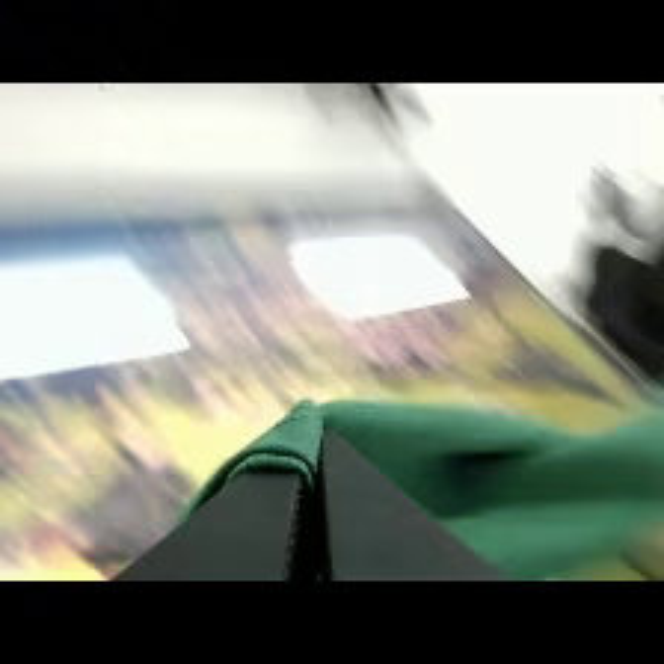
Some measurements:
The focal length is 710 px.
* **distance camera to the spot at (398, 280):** 114.7 cm.
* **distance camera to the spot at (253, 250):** 107.7 cm.
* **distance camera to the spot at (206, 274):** 100.5 cm.
